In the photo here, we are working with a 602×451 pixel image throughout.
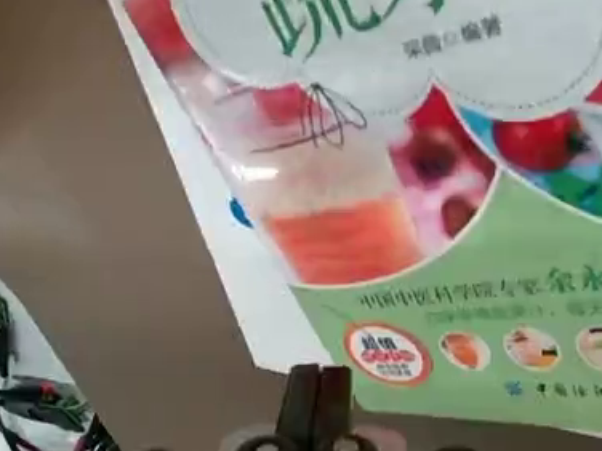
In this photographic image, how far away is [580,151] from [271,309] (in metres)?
0.14

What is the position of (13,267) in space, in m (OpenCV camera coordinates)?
(-0.178, 0.025, 0.407)

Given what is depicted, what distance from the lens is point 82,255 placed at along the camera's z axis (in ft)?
1.19

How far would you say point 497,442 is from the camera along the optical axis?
0.30m

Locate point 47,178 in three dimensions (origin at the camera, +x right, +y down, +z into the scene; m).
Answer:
(-0.132, -0.025, 0.335)

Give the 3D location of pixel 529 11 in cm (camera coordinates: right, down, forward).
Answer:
(4.8, -4.5, 12.3)

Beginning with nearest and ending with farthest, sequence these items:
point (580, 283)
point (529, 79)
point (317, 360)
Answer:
point (529, 79) < point (580, 283) < point (317, 360)

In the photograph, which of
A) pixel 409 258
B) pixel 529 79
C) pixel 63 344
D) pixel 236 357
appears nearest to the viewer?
pixel 529 79

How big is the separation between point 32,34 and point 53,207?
0.341 ft

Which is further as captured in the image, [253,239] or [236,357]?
[236,357]

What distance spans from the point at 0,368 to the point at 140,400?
0.469ft

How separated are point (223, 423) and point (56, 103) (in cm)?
22.0

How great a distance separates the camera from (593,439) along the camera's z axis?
0.874 ft

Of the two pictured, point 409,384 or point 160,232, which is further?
point 160,232

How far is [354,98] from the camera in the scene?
154 mm

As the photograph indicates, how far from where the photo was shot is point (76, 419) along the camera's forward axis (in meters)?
0.50

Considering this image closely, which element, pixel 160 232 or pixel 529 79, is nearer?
pixel 529 79

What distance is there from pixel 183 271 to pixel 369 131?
0.19 metres

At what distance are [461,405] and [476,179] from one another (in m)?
0.09

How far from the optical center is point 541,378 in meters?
0.18

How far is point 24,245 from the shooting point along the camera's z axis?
385 mm

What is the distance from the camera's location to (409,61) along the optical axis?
14.2 centimetres

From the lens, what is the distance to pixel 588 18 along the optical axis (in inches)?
4.65
